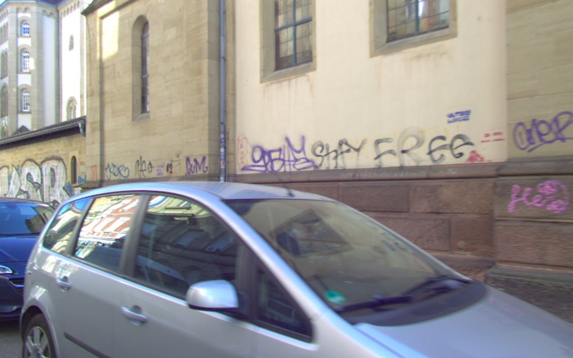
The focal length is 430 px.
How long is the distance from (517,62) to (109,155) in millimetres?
9762

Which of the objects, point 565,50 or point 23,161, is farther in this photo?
point 23,161

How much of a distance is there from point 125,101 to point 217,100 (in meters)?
3.35

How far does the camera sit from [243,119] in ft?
28.5

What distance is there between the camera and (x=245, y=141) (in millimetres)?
8660

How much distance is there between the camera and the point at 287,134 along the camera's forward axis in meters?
7.98

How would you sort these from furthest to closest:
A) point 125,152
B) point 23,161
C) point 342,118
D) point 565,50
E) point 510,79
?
1. point 23,161
2. point 125,152
3. point 342,118
4. point 510,79
5. point 565,50

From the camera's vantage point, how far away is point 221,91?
8882 mm

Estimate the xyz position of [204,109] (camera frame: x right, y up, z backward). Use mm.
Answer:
(-1668, 1363, -8696)

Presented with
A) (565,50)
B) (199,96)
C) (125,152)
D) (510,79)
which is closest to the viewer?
(565,50)

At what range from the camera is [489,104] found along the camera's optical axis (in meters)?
5.77

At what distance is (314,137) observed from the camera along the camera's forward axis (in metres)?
7.60

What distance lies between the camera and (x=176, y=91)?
952 cm

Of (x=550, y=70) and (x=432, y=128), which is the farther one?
(x=432, y=128)

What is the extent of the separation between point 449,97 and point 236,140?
4288mm

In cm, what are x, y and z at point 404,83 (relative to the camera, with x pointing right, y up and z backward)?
(177, 140, -654)

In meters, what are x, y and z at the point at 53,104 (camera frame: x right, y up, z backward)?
(-16.89, 5.21, -30.64)

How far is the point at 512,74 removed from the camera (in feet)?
18.5

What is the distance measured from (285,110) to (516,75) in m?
3.83

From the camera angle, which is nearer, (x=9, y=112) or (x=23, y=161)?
(x=23, y=161)

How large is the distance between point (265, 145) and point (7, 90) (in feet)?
98.7

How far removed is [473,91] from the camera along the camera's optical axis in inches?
234

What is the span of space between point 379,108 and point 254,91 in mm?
2790
